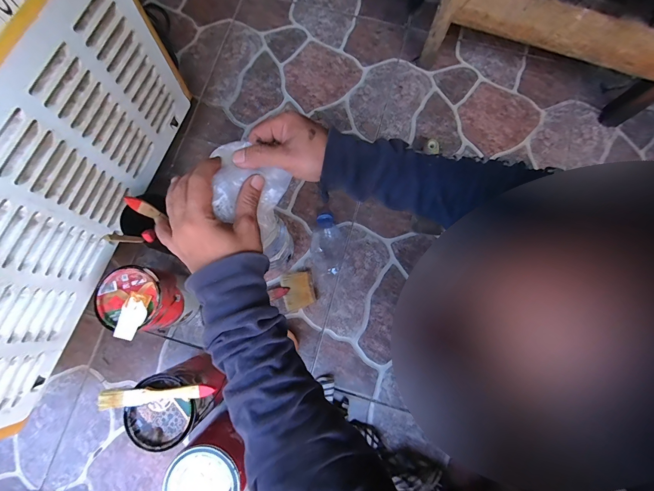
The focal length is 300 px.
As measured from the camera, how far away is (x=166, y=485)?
1.346 ft

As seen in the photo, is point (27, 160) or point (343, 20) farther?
point (343, 20)

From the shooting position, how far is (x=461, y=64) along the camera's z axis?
682mm

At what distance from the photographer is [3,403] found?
39.6 centimetres

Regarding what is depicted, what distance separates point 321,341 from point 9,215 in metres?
0.467

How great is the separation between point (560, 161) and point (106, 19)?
841 mm

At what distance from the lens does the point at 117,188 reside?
47.5cm

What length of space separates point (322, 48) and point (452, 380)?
2.502 feet

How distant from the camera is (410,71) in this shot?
0.677 meters

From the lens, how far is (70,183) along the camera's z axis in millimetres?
393

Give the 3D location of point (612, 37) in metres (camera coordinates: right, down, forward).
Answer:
(0.491, -0.357, 0.511)

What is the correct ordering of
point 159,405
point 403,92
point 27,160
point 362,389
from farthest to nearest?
1. point 403,92
2. point 362,389
3. point 159,405
4. point 27,160

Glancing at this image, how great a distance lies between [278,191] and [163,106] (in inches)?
14.60

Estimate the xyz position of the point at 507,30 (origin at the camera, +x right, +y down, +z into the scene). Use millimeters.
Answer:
(331, -393, 544)

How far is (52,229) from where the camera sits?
38.8cm

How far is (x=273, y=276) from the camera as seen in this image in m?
0.578

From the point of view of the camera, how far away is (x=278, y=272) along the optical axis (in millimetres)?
579

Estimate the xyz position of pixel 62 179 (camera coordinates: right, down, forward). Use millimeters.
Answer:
(-338, -84, 380)

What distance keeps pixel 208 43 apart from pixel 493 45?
667mm

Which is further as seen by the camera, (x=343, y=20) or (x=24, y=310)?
(x=343, y=20)

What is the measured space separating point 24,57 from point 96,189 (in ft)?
0.575

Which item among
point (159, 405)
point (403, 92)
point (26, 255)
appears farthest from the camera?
point (403, 92)

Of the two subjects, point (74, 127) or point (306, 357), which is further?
point (306, 357)
